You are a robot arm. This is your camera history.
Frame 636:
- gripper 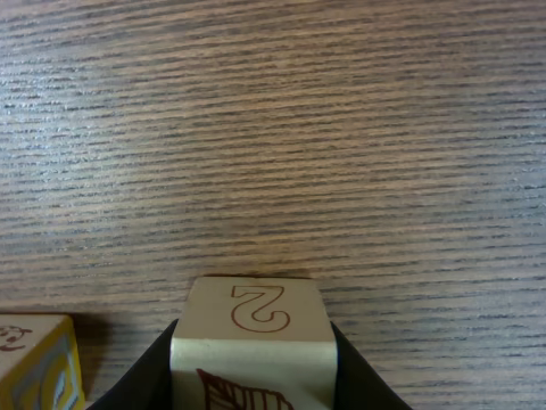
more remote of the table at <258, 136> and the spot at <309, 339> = table at <258, 136>
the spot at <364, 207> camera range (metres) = 0.093
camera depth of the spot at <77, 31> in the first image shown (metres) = 0.084
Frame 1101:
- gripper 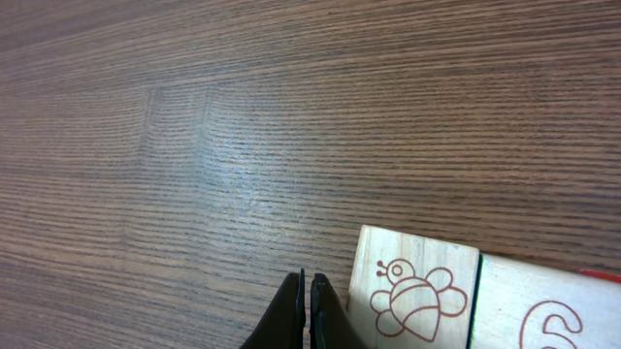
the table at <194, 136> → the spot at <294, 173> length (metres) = 0.056
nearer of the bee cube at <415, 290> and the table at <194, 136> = bee cube
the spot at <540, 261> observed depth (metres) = 0.097
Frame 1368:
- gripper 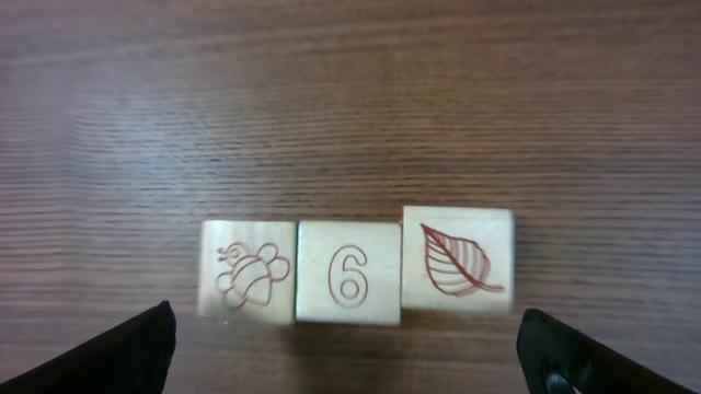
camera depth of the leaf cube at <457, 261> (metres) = 0.100
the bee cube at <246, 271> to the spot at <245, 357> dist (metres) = 0.048
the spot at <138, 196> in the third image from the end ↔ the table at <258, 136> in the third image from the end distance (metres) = 0.034
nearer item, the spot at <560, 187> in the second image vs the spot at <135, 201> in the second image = spot at <560, 187> in the second image
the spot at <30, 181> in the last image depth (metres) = 0.149
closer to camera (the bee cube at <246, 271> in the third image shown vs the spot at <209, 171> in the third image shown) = bee cube at <246, 271> in the third image shown
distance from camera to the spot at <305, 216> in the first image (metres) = 0.093
